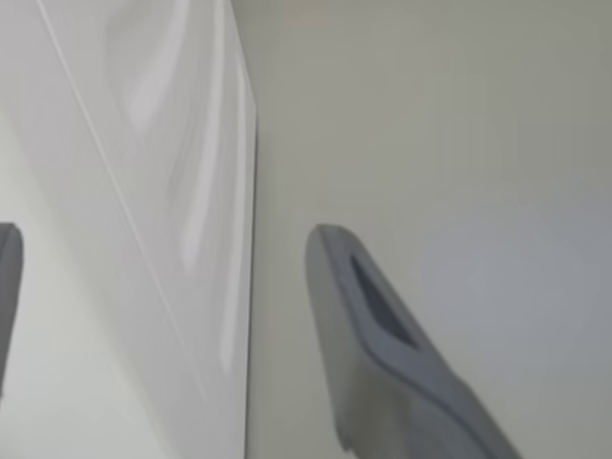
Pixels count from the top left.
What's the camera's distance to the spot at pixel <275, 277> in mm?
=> 545
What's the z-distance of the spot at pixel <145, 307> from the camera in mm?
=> 280
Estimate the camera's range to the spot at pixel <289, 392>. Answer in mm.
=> 478
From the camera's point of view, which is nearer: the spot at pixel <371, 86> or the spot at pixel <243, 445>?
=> spot at pixel <243, 445>
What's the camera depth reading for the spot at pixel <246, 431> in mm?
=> 451
